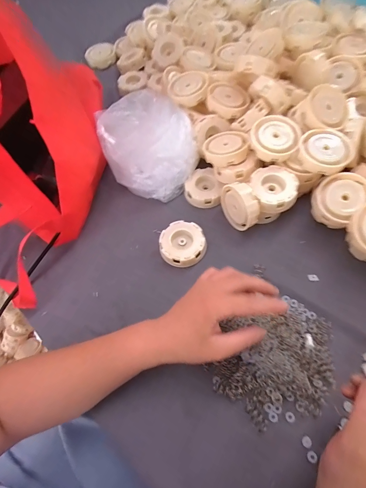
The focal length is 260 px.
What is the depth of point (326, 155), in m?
0.357
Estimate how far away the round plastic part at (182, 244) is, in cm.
38.0
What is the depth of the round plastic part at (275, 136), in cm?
37.3
